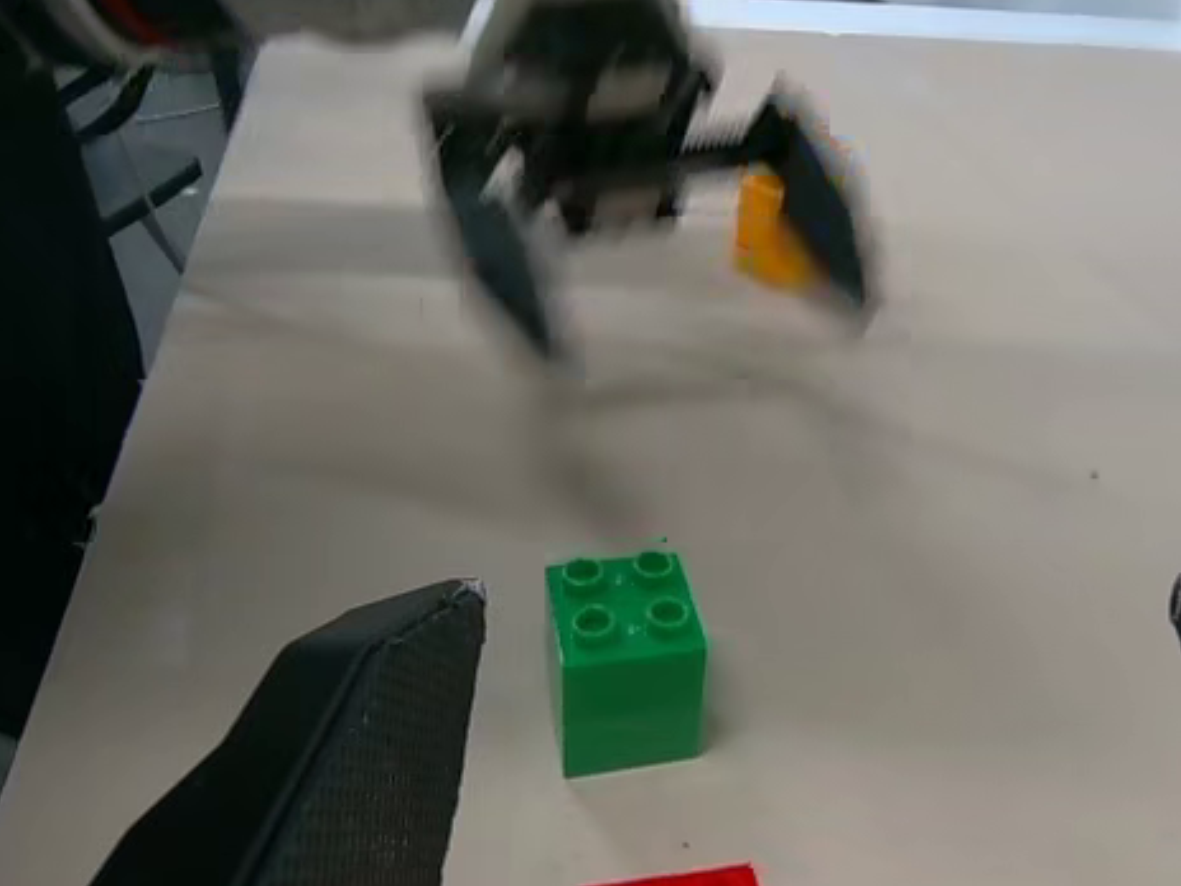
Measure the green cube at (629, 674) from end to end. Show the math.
Actual span ~ 4.5 cm
Opposite edges: (617, 559), (640, 764)
Apparent span = sqrt((640 - 617)**2 + (764 - 559)**2) = 206 px
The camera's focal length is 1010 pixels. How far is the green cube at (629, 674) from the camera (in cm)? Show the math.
Distance from the camera = focal length * actual span / apparent span = 1010 * 4.5 / 206 = 22.1 cm
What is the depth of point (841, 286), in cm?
28.8
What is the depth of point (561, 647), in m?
0.202
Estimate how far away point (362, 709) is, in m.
0.071
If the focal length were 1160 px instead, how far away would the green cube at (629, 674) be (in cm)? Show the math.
Distance from the camera = focal length * actual span / apparent span = 1160 * 4.5 / 206 = 25.3 cm
